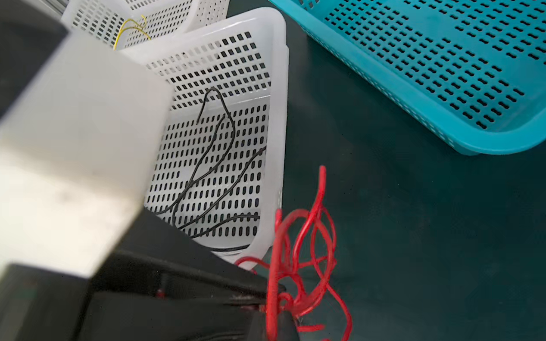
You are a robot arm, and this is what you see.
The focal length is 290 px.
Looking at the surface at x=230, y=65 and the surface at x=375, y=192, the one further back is the surface at x=230, y=65.
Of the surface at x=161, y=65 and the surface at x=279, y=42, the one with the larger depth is the surface at x=161, y=65.
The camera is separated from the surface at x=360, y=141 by 34 centimeters.
